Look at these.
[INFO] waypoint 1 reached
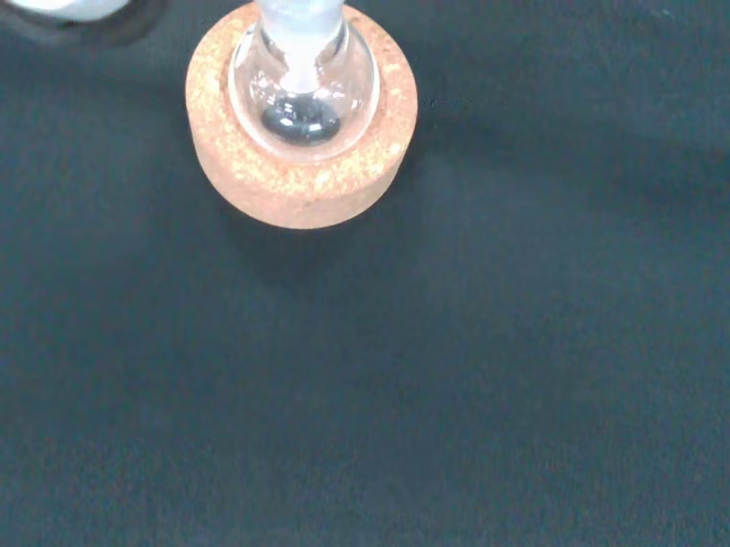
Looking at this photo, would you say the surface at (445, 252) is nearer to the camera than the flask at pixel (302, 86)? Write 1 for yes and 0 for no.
0
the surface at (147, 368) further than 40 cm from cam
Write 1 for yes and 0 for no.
0
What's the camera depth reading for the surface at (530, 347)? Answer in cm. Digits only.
25.3
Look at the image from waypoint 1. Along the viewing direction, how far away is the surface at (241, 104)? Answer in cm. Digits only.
22.7
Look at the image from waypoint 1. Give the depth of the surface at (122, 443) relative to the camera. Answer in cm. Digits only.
22.4
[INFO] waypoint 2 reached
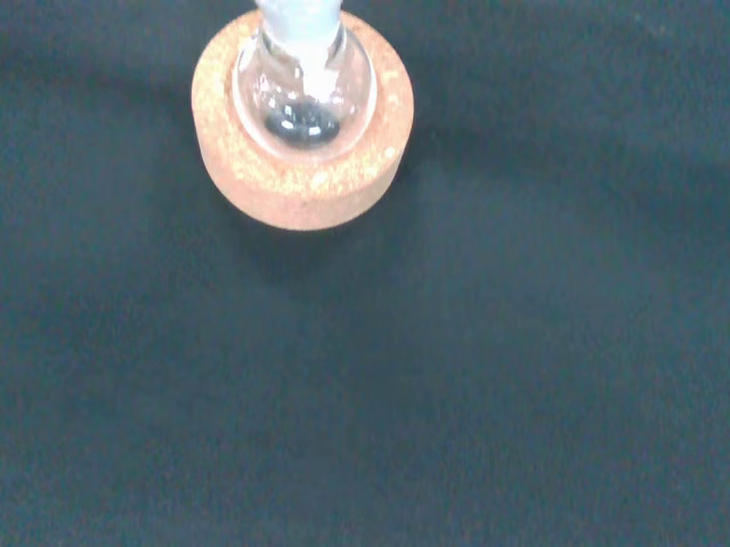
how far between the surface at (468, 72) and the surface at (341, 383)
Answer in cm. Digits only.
14.2
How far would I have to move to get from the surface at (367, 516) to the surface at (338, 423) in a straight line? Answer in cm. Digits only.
3.2
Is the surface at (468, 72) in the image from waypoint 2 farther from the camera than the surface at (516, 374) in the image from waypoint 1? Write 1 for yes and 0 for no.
1
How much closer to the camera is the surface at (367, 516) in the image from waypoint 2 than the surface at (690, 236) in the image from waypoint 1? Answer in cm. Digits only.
4.1
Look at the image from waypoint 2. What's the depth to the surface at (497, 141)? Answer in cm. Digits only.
28.6
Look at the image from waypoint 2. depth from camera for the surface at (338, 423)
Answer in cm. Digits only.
24.3
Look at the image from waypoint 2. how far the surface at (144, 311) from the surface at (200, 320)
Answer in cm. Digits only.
1.9
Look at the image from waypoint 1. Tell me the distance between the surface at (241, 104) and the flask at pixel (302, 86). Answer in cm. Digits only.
2.3
